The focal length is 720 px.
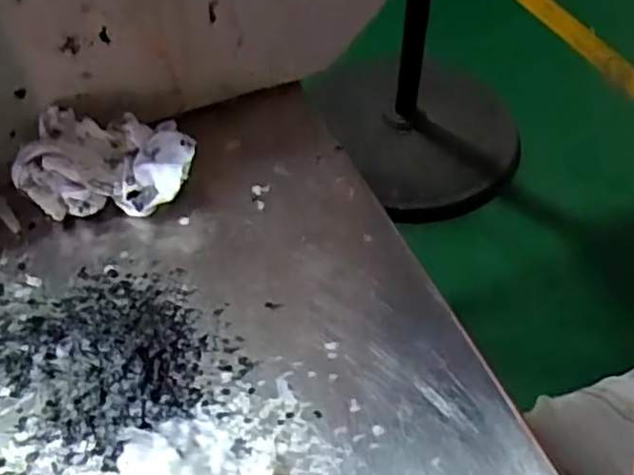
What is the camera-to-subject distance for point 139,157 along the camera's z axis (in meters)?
0.275

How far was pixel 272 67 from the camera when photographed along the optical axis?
0.312 meters

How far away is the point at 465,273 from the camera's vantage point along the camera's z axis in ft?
4.007

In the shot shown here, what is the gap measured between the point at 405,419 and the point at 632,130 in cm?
126.5

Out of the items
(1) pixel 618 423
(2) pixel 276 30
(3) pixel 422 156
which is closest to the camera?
(2) pixel 276 30

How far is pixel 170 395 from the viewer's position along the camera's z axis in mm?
233

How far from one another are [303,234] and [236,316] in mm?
43

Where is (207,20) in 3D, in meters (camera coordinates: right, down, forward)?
(-0.044, -0.087, 0.284)

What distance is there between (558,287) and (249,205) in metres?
1.058

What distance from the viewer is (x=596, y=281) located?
1.247 meters

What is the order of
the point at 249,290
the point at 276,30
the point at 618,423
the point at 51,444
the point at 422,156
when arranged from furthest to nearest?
1. the point at 422,156
2. the point at 618,423
3. the point at 276,30
4. the point at 249,290
5. the point at 51,444

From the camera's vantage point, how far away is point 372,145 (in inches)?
48.21

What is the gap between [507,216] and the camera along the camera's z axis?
4.079 ft

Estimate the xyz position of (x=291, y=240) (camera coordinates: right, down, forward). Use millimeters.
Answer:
(-10, 1, 272)

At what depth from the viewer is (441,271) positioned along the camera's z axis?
1223 mm

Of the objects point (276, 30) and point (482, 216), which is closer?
point (276, 30)

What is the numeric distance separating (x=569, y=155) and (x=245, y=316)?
117.6 cm

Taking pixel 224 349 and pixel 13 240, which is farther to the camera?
pixel 13 240

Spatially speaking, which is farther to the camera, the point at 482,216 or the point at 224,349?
the point at 482,216

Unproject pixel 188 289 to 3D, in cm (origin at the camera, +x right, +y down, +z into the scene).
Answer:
(-4.7, 1.9, 25.9)

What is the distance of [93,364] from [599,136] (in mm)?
1254

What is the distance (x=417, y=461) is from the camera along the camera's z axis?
219mm

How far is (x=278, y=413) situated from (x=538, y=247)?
3.610 feet
